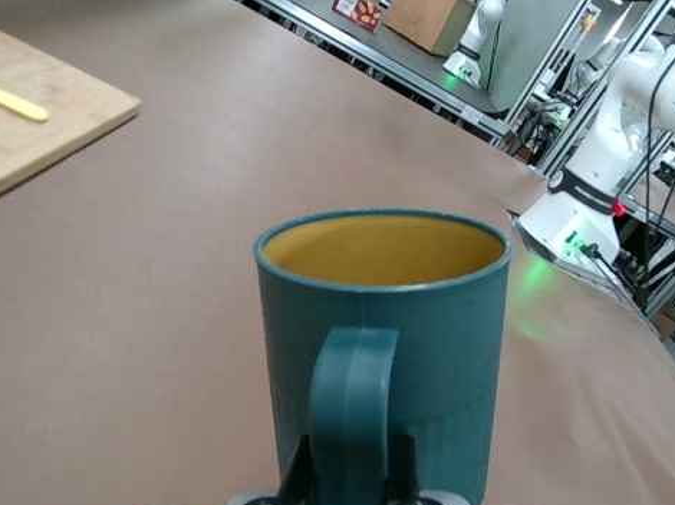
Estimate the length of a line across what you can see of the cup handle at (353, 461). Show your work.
Actual size ~ 1.6 cm
Endpoints: (315, 459), (387, 463)
Apparent size = sqrt((387 - 315)**2 + (463 - 459)**2) = 72 px
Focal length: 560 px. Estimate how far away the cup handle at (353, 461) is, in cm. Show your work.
Distance = focal length * actual size / apparent size = 560 * 1.6 / 72 = 12.4 cm
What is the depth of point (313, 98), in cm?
112.6
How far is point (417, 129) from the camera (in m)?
1.359
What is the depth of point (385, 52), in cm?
214.9
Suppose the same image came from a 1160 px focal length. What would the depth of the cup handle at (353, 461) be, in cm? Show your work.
Distance = focal length * actual size / apparent size = 1160 * 1.6 / 72 = 25.8 cm
